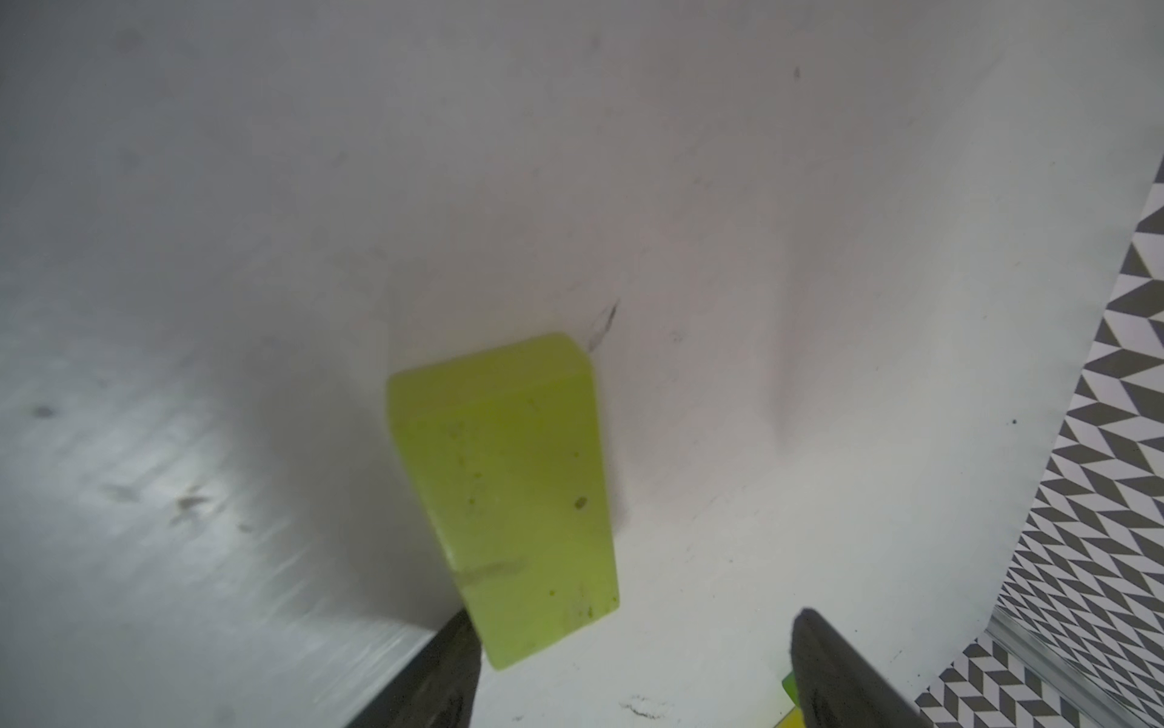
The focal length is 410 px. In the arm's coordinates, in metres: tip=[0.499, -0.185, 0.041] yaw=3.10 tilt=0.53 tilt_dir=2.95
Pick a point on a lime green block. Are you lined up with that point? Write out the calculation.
Lime green block: at (504, 492)
Going straight down, the gripper lands at: (610, 611)
Gap right in the image ≈ -0.019 m
Gap up in the image ≈ 0.044 m
Image right, in the arm's axes = (cos(yaw), sin(yaw)) = (cos(3.10), sin(3.10)) = (-0.999, 0.042)
Image up, in the arm's axes = (-sin(yaw), cos(yaw)) = (-0.042, -0.999)
Move = gap right · image right + gap up · image up = -0.019 · (-0.999, 0.042) + 0.044 · (-0.042, -0.999) = (0.017, -0.045) m
Goal = tip + move = (0.499, -0.185) + (0.017, -0.045) = (0.516, -0.230) m
Length of the move = √(0.017² + (-0.045)²) = 0.048 m
Lined up (within 0.02 m)? 0.048 ≥ 0.02, so no
